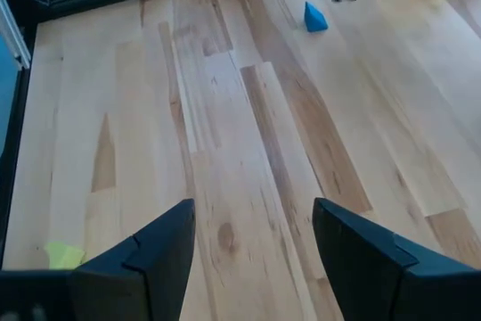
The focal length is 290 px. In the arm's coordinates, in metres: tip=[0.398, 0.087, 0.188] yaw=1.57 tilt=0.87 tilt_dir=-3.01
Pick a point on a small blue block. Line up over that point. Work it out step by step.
Small blue block: at (316, 23)
Going straight down, the gripper lands at: (273, 277)
Error right in the picture ≈ 0.085 m
Error up in the picture ≈ 0.330 m
Picture right, in the arm's axes = (cos(yaw), sin(yaw)) = (cos(1.57), sin(1.57)) = (0.001, 1.000)
Picture up, in the arm's axes = (-sin(yaw), cos(yaw)) = (-1.000, 0.001)
Move = error right × picture right + error up × picture up = 0.085 × (0.001, 1.000) + 0.330 × (-1.000, 0.001) = (-0.330, 0.085) m
Goal = tip + move = (0.398, 0.087) + (-0.330, 0.085) = (0.068, 0.172) m
Distance to move = √((-0.330)² + 0.085²) = 0.341 m
Already lined up (within 0.02 m)? 0.341 ≥ 0.02, so no
